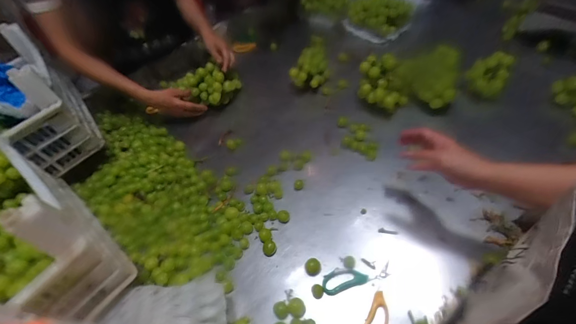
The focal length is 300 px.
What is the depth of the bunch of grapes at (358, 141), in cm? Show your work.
Edges: (337, 124), (378, 146)
True span ≈ 11.4 cm
Span in pixels = √((378 − 337)² + (146 − 124)²) = 47 px
Depth = focal length × true span ÷ span in pixels = 300 × 11.4 ÷ 47 = 72.8 cm
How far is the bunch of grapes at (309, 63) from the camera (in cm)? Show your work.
Edges: (313, 35), (313, 89)
True span ≈ 14.9 cm
Span in pixels = 89 − 35 = 54 px
Depth = focal length × true span ÷ span in pixels = 300 × 14.9 ÷ 54 = 82.8 cm
